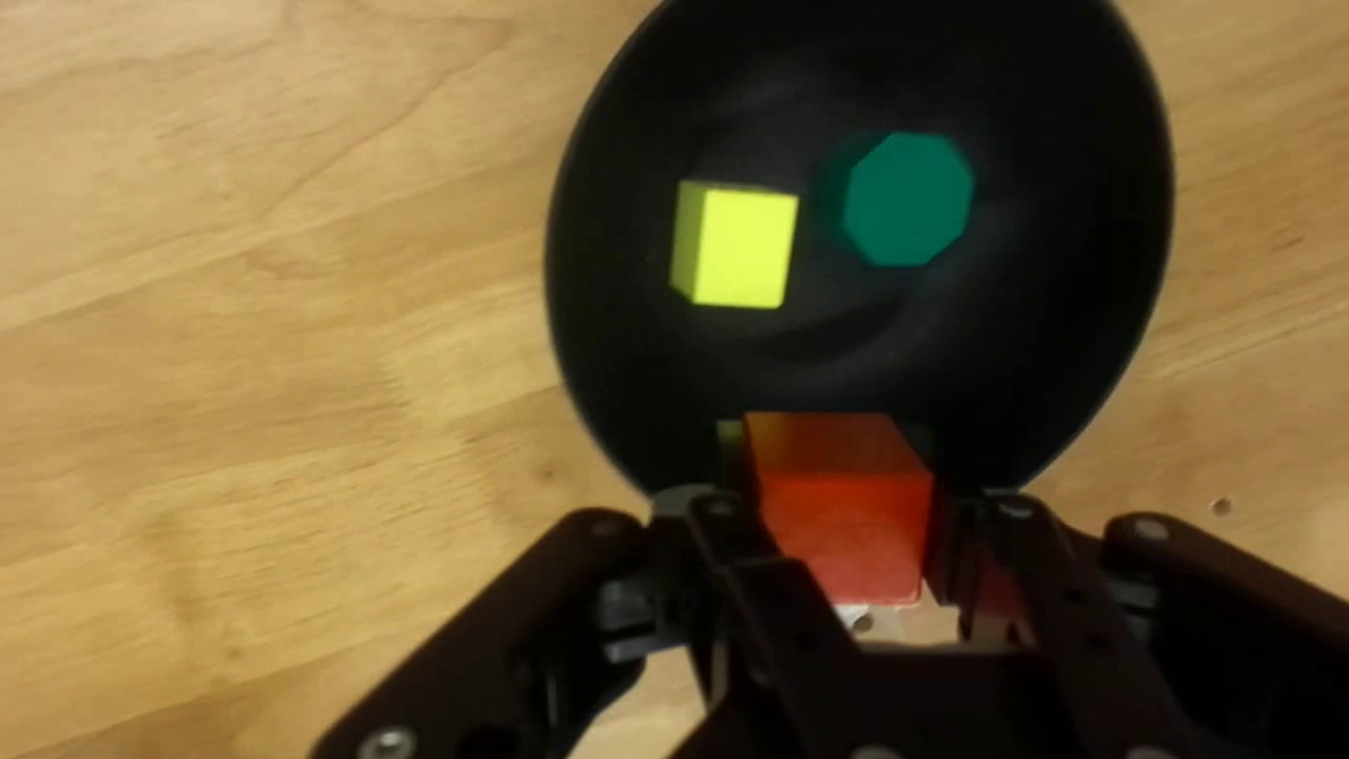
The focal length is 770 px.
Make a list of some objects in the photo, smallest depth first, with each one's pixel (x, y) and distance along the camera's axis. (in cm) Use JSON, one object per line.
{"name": "green octagonal block", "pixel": [895, 199], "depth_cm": 22.3}
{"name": "yellow cube", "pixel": [732, 246], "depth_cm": 23.5}
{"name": "black bowl", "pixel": [1000, 349], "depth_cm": 24.5}

